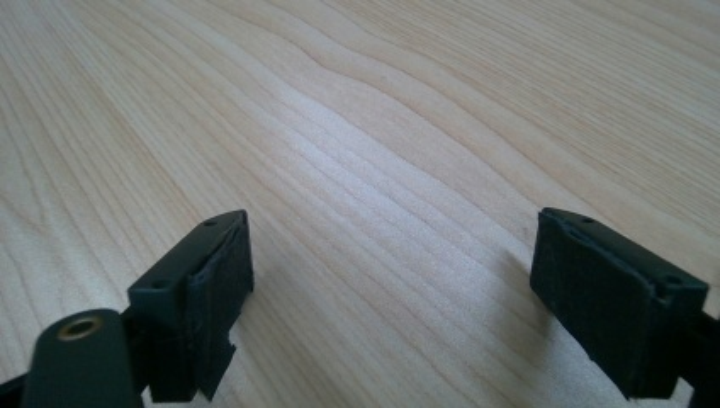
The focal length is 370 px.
**Looking at this photo, what's the depth of point <601, 116> (m)?**
Judging by eye, point <601, 116> is 0.132 meters from the camera.

**Which lies at a shorter distance from the camera: point <223, 153> or point <564, 46>?**
Between point <223, 153> and point <564, 46>, the one that comes first in depth is point <223, 153>.

**Give me the range from the camera to point <574, 175>. (in m)**
Point <574, 175> appears at a camera distance of 0.120 meters.

**From the camera, how far is point <605, 199> (m)?**
Measured from the camera, point <605, 199> is 0.116 meters away.

**distance from camera to point <34, 232> (m)?**
From the lens, point <34, 232> is about 0.109 meters away.

**What depth would a depth sensor at the camera report for point <116, 45> (m)?**
Point <116, 45> sits 0.150 meters from the camera.

